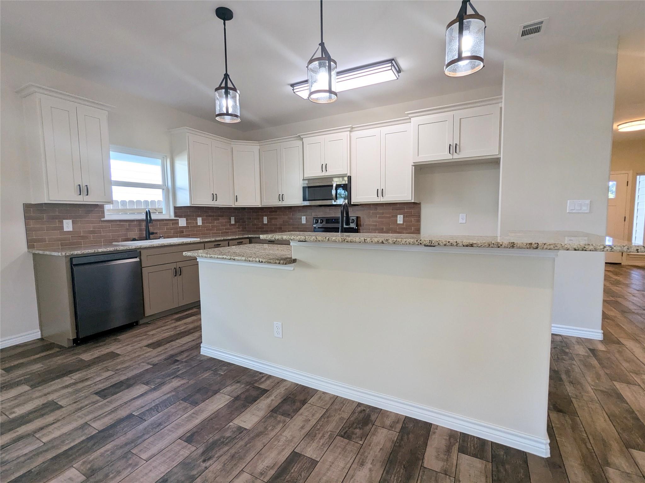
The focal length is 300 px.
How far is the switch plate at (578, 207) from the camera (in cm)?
281.7
